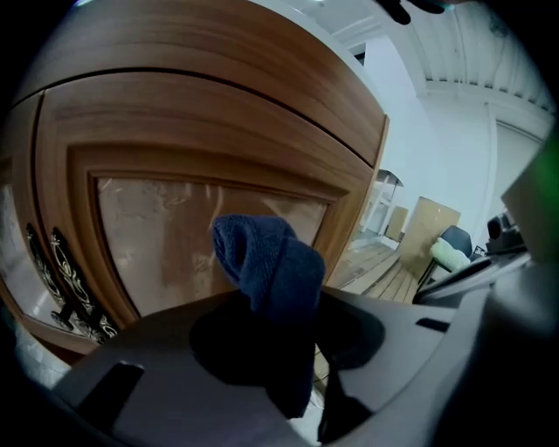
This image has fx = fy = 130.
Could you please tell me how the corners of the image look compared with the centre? Darkened, almost black
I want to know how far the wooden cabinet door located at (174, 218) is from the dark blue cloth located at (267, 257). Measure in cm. 5.7
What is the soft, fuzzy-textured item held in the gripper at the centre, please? A piece of cloth
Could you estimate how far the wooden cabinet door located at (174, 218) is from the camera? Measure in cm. 6.3
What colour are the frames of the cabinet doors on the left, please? Brown
